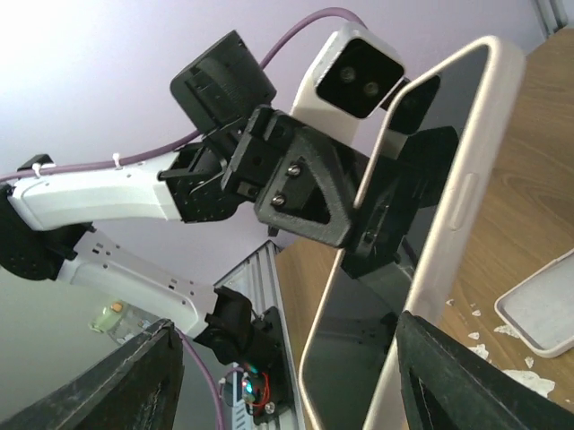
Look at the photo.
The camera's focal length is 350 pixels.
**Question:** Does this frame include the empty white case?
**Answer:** Yes

